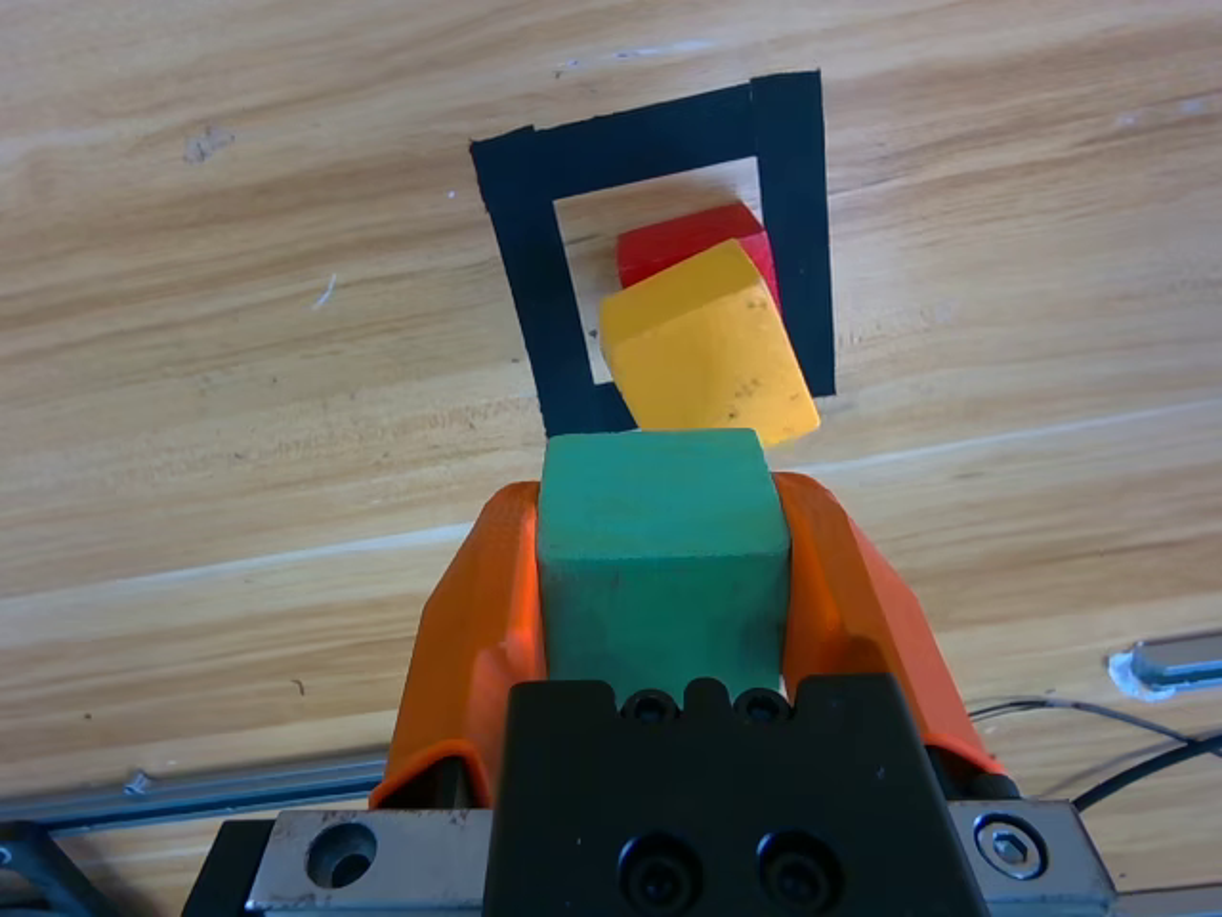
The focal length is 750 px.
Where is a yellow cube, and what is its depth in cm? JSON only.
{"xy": [707, 367], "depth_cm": 17.0}
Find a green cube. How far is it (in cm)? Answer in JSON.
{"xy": [663, 553], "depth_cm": 12.0}
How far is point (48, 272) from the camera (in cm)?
23.9
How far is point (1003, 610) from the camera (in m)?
0.308
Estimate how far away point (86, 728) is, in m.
0.344
